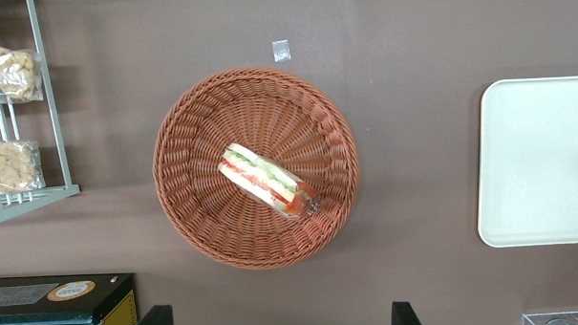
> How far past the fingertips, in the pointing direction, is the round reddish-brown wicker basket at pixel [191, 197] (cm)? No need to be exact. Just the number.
41
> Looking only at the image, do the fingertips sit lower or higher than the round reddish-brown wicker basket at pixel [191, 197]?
lower
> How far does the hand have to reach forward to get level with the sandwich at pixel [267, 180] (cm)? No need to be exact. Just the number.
33
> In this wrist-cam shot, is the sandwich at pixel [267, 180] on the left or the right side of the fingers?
left
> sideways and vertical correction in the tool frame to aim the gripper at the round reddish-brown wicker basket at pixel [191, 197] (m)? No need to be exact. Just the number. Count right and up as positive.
[-0.17, -0.05]
